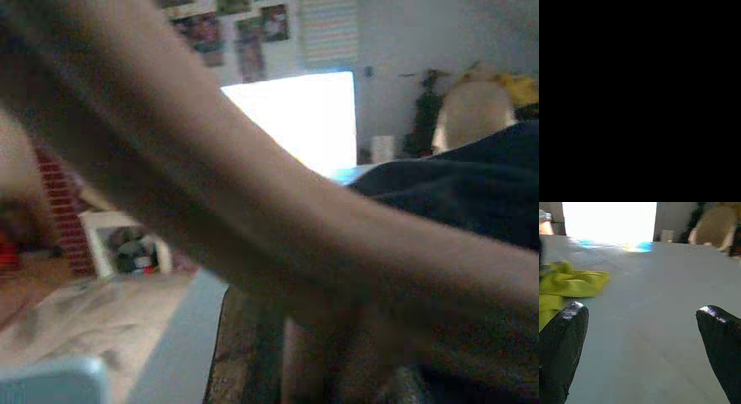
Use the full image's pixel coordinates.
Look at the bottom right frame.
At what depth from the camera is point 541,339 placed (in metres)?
0.064

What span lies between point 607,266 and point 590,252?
0.510 ft

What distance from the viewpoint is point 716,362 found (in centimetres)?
8.4

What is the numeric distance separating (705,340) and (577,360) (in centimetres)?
6.7

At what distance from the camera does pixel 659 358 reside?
0.548 ft

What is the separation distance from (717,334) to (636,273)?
0.327 metres

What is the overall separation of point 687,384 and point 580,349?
0.095 m

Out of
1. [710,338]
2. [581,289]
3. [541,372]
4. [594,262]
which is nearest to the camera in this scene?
[541,372]

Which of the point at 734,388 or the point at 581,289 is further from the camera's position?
the point at 581,289

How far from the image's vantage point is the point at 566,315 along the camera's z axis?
7.6 cm

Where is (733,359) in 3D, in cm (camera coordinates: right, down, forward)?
(3.9, 2.4, 7.4)

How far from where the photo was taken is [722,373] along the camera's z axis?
80 millimetres

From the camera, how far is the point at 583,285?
278 millimetres

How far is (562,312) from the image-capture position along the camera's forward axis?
8.0cm

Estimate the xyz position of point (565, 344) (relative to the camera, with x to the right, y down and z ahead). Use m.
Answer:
(-0.029, 0.016, 0.065)

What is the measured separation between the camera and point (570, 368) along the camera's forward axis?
0.229ft

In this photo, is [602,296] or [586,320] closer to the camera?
[586,320]

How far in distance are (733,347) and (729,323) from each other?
1.1 cm

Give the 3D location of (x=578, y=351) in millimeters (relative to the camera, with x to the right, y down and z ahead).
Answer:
(-29, 23, 78)

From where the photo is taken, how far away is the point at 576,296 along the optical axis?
0.265 meters

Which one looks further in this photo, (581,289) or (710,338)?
(581,289)

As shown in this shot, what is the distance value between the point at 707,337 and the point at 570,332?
0.225 feet

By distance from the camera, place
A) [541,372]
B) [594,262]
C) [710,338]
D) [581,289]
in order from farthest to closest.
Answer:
[594,262]
[581,289]
[710,338]
[541,372]
